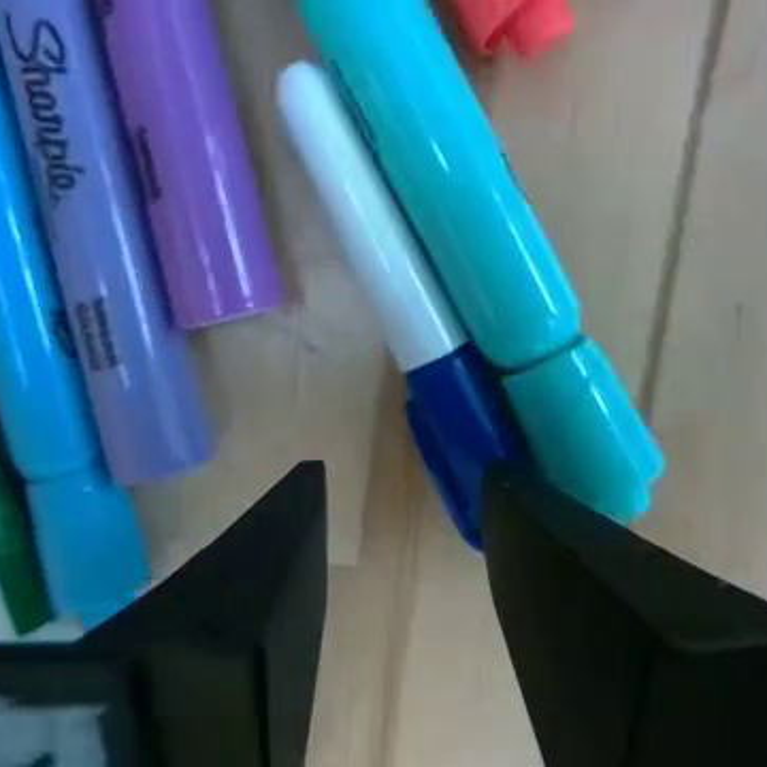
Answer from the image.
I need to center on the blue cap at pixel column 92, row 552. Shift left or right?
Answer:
left
